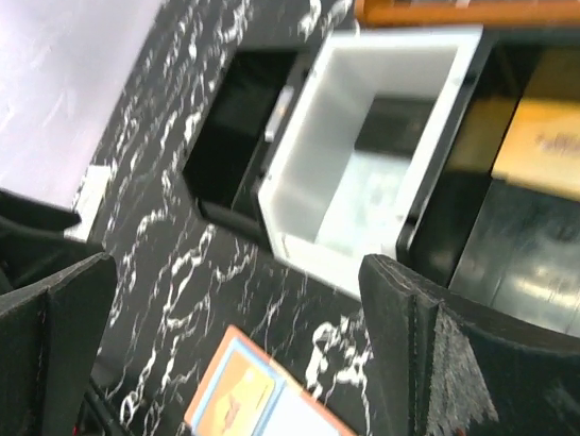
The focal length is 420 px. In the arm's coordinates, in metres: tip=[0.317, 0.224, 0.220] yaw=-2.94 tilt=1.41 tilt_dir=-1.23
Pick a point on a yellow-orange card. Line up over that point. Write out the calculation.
Yellow-orange card: pixel (548, 144)
Going straight down, the gripper lands at: (431, 337)
Offset right in the picture ~ 0.101 m
Offset up in the picture ~ 0.104 m
Picture right, in the arm's axes = (cos(yaw), sin(yaw)) = (cos(-2.94), sin(-2.94)) = (-0.980, -0.200)
Picture up, in the arm's axes = (-sin(yaw), cos(yaw)) = (0.200, -0.980)
Move = offset right * picture right + offset up * picture up = 0.101 * (-0.980, -0.200) + 0.104 * (0.200, -0.980) = (-0.078, -0.122) m
Goal = tip + move = (0.317, 0.224) + (-0.078, -0.122) = (0.239, 0.102) m
Distance to move = sqrt((-0.078)**2 + (-0.122)**2) = 0.145 m
Lined up to begin with (within 0.02 m)? 0.145 >= 0.02, so no
